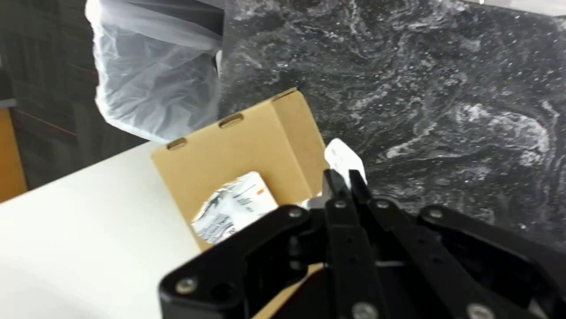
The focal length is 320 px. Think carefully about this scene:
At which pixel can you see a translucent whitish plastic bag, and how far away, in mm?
(150,83), 845 mm

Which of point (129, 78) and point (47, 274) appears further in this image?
point (129, 78)

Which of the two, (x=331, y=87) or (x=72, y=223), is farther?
(x=72, y=223)

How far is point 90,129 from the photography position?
2.09 metres

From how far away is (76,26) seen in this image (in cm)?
180.8

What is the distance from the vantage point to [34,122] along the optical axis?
2329mm

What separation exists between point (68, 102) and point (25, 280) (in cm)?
177.2

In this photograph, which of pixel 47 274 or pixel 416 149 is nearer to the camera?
pixel 416 149

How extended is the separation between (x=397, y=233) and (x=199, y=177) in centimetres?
36.3

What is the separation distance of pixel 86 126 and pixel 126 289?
1.78 meters

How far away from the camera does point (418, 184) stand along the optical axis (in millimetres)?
399

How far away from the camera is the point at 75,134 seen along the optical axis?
7.155 feet

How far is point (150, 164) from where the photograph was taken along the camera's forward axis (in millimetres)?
1132

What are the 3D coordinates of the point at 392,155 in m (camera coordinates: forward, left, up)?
(0.399, -0.133, 0.006)

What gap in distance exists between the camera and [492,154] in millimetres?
354

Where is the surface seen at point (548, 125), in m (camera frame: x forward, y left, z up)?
(0.324, -0.264, 0.035)

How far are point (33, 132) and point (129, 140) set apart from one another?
0.99 metres

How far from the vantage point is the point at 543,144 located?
1.090 feet
